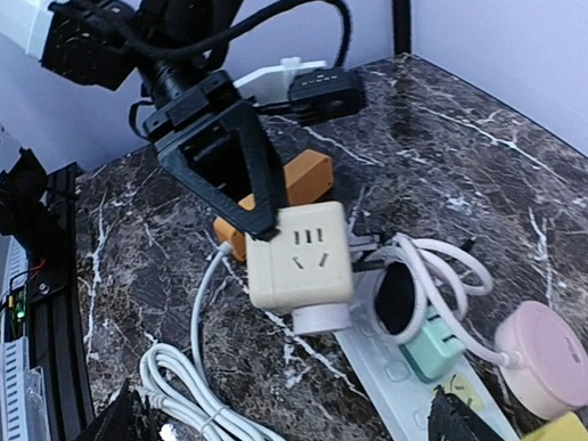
* **true distance the spot at column 414, row 434 to the spot at column 354, row 211 (centimeters):** 27.4
* **front-most of the spot at column 473, row 350, the spot at column 499, row 218:** spot at column 473, row 350
* **range the spot at column 473, row 350 to the spot at column 51, row 139 (centimeters):** 71.3
